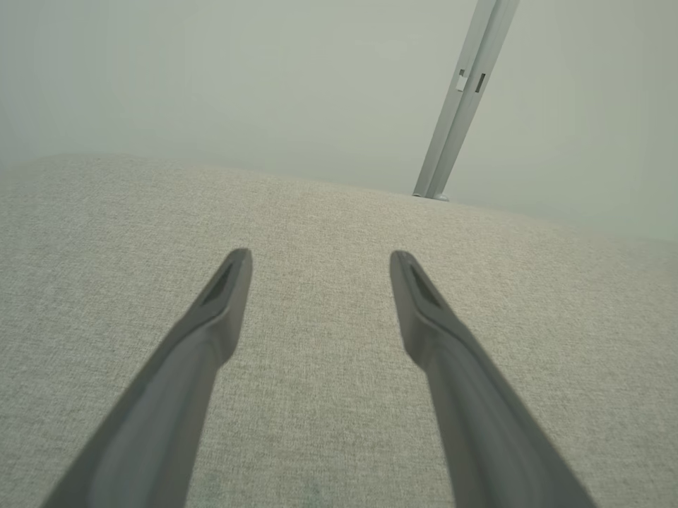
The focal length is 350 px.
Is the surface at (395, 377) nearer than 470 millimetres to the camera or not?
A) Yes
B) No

A

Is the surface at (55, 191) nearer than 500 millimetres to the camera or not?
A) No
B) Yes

B

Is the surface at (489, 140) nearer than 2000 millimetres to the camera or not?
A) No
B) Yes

B

